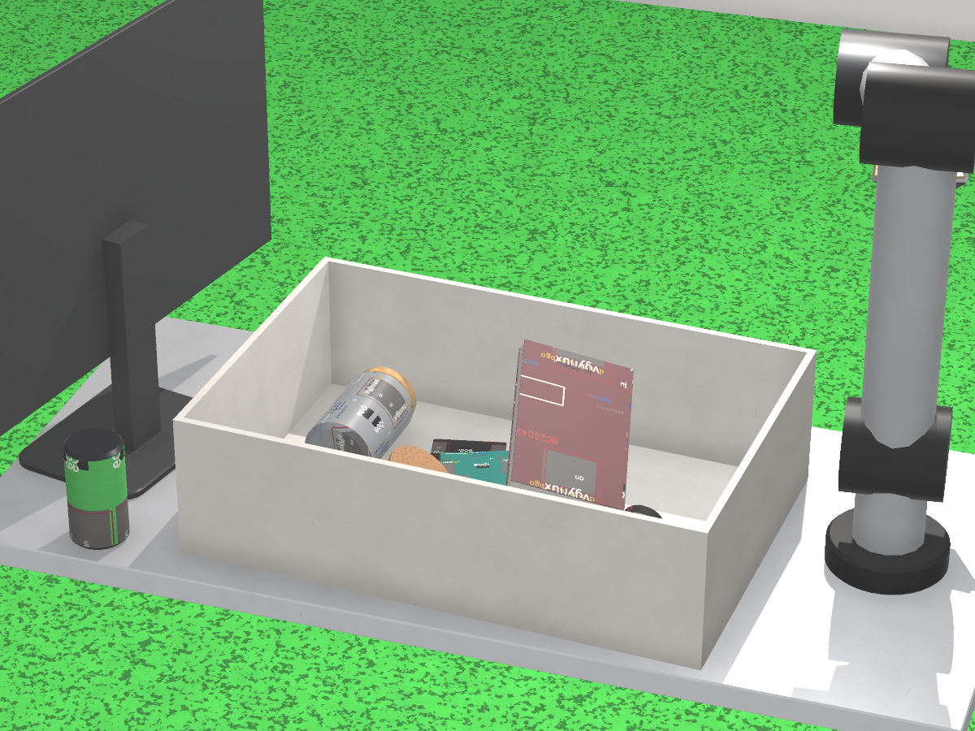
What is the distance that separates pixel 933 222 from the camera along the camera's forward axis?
9.919ft

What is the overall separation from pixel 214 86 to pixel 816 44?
3.287 m

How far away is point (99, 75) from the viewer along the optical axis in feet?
10.765

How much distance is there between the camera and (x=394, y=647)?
4629mm

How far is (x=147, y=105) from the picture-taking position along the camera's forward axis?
337.8 centimetres

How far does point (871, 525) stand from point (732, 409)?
263 mm

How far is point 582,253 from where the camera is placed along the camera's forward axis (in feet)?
18.848

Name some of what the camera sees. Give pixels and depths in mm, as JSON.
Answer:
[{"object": "monitor", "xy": [127, 216], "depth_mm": 3400}, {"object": "can", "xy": [96, 488], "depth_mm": 3286}]

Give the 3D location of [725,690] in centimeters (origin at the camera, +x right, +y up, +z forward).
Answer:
(24.6, -33.5, 312.0)

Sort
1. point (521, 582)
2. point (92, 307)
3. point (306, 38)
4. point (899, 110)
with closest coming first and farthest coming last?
1. point (899, 110)
2. point (521, 582)
3. point (92, 307)
4. point (306, 38)

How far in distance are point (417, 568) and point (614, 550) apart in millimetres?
233

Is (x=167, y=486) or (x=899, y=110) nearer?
(x=899, y=110)

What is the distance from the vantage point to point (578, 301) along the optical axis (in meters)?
5.579

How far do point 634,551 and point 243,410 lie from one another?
538 mm

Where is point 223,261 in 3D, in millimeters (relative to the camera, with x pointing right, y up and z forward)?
(-314, 123, 3608)

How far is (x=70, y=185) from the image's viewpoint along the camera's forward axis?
3286mm

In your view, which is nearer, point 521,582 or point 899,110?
point 899,110

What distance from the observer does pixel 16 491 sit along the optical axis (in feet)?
11.261
